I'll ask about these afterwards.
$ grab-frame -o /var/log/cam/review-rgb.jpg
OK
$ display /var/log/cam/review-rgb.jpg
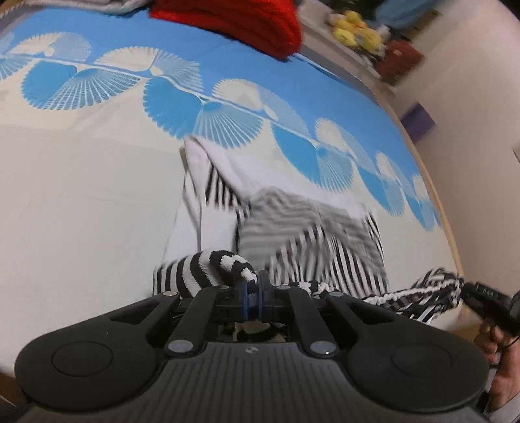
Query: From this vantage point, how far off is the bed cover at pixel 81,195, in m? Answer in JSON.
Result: {"estimate_m": 0.258}
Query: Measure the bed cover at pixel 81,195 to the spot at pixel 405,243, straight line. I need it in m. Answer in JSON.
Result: {"estimate_m": 0.781}
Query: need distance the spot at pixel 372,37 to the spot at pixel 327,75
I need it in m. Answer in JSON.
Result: {"estimate_m": 0.623}
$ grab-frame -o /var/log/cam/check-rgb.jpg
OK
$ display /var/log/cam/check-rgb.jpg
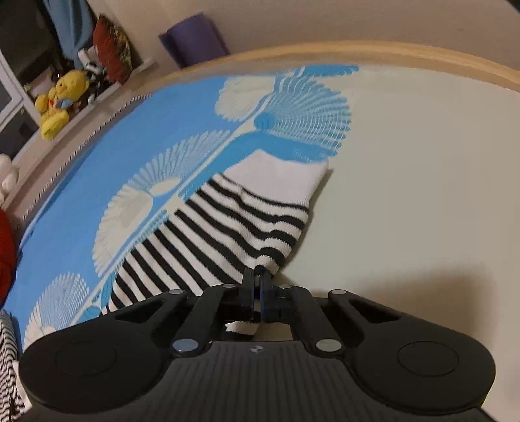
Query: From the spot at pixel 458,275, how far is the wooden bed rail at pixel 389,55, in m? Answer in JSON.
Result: {"estimate_m": 0.332}
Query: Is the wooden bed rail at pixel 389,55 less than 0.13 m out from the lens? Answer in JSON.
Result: {"estimate": false}
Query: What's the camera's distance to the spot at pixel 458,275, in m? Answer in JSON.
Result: {"estimate_m": 0.116}
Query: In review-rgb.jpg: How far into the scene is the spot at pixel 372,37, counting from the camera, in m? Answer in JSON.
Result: {"estimate_m": 1.087}
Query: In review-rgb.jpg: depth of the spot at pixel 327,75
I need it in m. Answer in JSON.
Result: {"estimate_m": 0.987}
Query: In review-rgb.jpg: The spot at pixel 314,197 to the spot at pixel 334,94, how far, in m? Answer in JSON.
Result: {"estimate_m": 0.666}
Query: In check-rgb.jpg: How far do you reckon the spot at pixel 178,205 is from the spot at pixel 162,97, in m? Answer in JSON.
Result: {"estimate_m": 0.552}
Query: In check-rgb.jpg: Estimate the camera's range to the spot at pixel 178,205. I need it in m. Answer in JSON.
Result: {"estimate_m": 0.273}
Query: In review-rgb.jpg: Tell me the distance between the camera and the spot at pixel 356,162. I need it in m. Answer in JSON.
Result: {"estimate_m": 0.680}
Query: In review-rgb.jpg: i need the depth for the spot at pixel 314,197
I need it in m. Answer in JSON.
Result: {"estimate_m": 0.477}
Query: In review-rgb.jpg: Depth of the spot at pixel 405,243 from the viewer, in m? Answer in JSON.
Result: {"estimate_m": 0.622}
